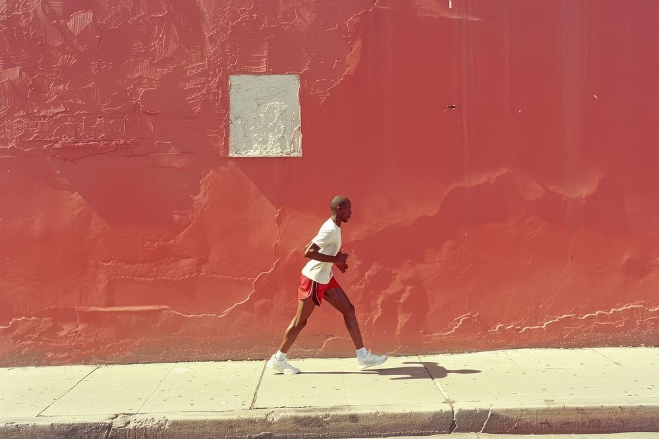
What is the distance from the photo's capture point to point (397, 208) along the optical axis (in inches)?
210

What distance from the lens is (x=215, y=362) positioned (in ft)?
17.0

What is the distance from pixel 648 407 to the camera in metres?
3.91

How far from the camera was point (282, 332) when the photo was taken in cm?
524

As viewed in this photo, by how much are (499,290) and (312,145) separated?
7.60 ft

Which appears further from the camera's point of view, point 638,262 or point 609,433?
point 638,262

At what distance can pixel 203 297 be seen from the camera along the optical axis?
5219 millimetres

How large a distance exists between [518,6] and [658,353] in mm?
3611

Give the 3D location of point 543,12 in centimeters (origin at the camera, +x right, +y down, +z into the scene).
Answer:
(211, -204, 543)

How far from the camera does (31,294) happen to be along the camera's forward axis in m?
5.14

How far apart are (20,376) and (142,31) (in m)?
3.32

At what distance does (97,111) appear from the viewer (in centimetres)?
521

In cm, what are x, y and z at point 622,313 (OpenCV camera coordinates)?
(291, 94, 547)

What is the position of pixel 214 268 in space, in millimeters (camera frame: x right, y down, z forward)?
(-1091, 469, 5227)

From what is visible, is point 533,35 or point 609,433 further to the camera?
point 533,35

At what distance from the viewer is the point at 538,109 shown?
5.40 m

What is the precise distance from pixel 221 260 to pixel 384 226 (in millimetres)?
1593

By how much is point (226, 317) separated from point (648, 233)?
4.24 meters

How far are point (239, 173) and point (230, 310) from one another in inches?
51.3

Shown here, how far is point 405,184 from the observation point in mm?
5328

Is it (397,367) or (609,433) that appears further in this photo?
(397,367)
